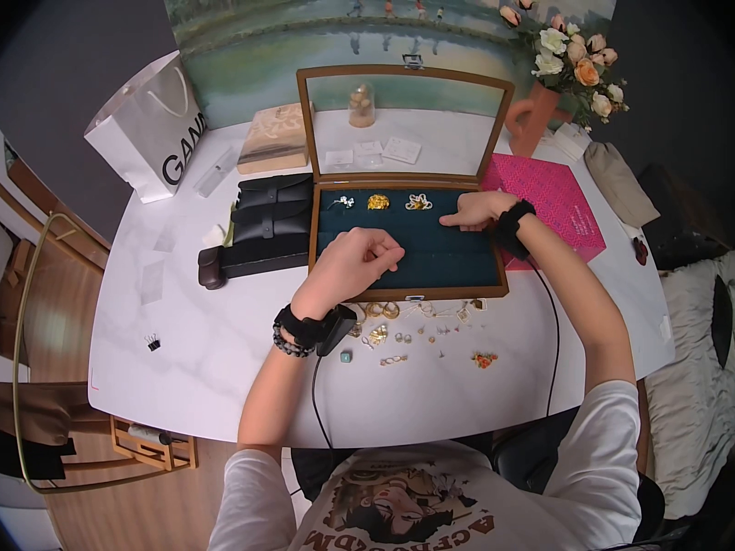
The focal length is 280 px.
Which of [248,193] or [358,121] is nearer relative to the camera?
[248,193]

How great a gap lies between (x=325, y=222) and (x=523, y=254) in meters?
0.353

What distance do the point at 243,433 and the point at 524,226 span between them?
482 millimetres

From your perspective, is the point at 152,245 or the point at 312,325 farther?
the point at 152,245

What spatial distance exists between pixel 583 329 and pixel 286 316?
0.369 metres

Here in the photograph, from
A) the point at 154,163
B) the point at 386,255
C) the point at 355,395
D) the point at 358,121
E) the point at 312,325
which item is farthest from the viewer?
the point at 358,121

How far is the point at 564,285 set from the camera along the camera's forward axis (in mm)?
296

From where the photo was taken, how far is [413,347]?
453 millimetres

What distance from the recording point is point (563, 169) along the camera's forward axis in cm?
49.3

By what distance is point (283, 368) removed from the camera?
1.009ft

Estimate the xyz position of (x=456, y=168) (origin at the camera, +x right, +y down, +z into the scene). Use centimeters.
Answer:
(20.7, -25.0, 60.0)

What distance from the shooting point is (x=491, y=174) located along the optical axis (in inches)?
19.82

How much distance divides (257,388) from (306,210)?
347 mm

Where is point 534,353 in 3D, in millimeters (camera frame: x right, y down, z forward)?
(310, 141, 441)

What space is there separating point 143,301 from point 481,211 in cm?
69.3

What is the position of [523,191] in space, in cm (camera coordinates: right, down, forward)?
(29.3, -16.1, 45.7)

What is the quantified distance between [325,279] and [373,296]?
0.166 m

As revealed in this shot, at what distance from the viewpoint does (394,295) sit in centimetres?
46.5

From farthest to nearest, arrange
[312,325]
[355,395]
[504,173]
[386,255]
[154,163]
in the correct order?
[154,163], [504,173], [355,395], [386,255], [312,325]

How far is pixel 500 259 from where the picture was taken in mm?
488

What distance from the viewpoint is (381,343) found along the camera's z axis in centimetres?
45.6

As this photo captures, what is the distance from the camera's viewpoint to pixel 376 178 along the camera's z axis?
0.578 meters

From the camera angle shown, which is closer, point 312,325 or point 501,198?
point 312,325
